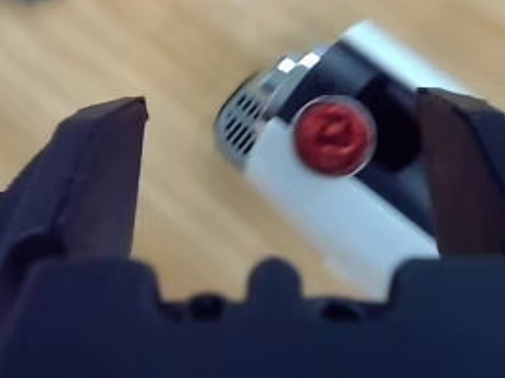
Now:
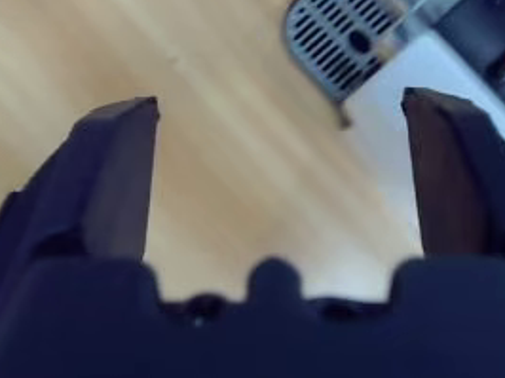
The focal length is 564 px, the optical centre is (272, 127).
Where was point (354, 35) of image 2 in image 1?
hidden
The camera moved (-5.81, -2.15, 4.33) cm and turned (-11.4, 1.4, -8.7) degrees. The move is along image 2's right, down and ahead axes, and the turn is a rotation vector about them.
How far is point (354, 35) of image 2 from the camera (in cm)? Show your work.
Match in image 1: hidden, so can't triangulate
Depth by eye: about 39.9 cm
